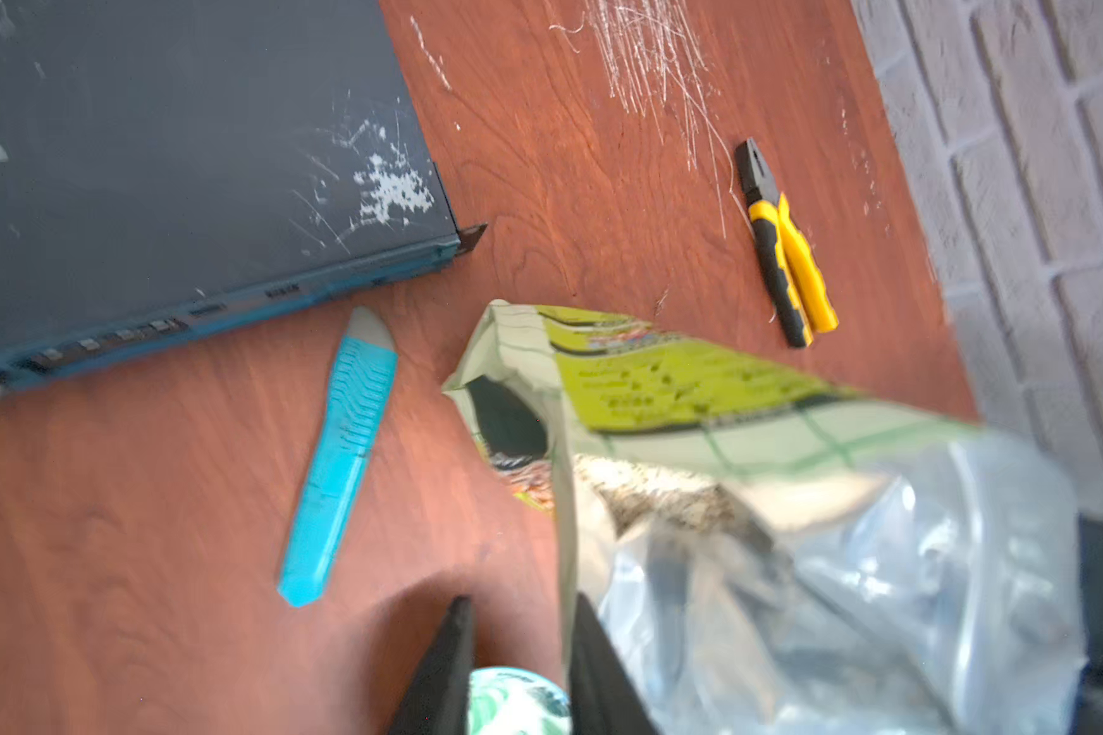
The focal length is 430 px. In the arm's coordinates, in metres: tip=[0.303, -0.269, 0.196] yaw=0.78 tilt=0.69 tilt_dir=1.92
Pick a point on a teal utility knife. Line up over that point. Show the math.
Teal utility knife: pixel (365, 367)
Spot straight below the gripper: (429, 498)
Error right in the picture ≈ -0.041 m
Error up in the picture ≈ 0.074 m
Picture right, in the arm's axes = (cos(yaw), sin(yaw)) = (cos(0.78), sin(0.78)) = (0.711, 0.703)
Picture up, in the arm's axes = (-sin(yaw), cos(yaw)) = (-0.703, 0.711)
Move = error right × picture right + error up × picture up = -0.041 × (0.711, 0.703) + 0.074 × (-0.703, 0.711) = (-0.081, 0.024) m
New position = tip + move = (0.303, -0.269) + (-0.081, 0.024) = (0.222, -0.245) m
Distance to move = √((-0.081)² + 0.024²) = 0.084 m
Lined up already (within 0.02 m)? 0.084 ≥ 0.02, so no
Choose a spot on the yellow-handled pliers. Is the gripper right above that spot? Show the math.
Yellow-handled pliers: pixel (795, 283)
Spot straight below the gripper: (429, 498)
Error right in the picture ≈ 0.322 m
Error up in the picture ≈ 0.162 m
Picture right, in the arm's axes = (cos(yaw), sin(yaw)) = (cos(0.78), sin(0.78)) = (0.711, 0.703)
Picture up, in the arm's axes = (-sin(yaw), cos(yaw)) = (-0.703, 0.711)
Move = error right × picture right + error up × picture up = 0.322 × (0.711, 0.703) + 0.162 × (-0.703, 0.711) = (0.115, 0.342) m
New position = tip + move = (0.303, -0.269) + (0.115, 0.342) = (0.418, 0.073) m
Distance to move = √(0.115² + 0.342²) = 0.361 m
Lined up (within 0.02 m)? 0.361 ≥ 0.02, so no
